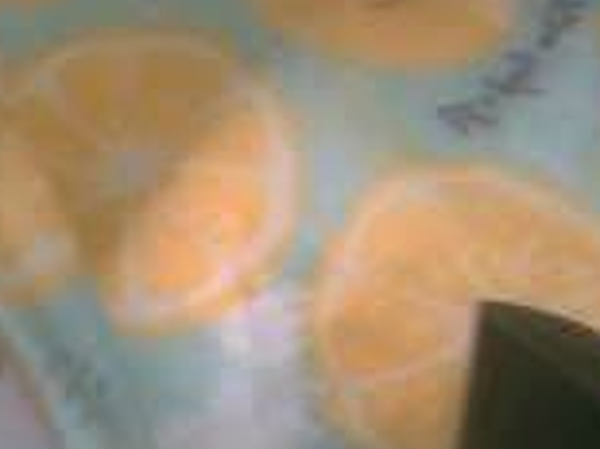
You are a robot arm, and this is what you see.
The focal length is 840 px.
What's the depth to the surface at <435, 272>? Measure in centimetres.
12.5 cm from the camera.
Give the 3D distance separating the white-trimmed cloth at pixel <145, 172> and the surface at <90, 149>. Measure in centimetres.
Around 0.9 cm.
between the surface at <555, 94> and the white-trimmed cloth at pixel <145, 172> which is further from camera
The farther one is the surface at <555, 94>.
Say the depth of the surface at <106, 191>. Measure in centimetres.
About 11.9 cm from the camera.
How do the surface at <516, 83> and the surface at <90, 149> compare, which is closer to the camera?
I'd say the surface at <90, 149>.
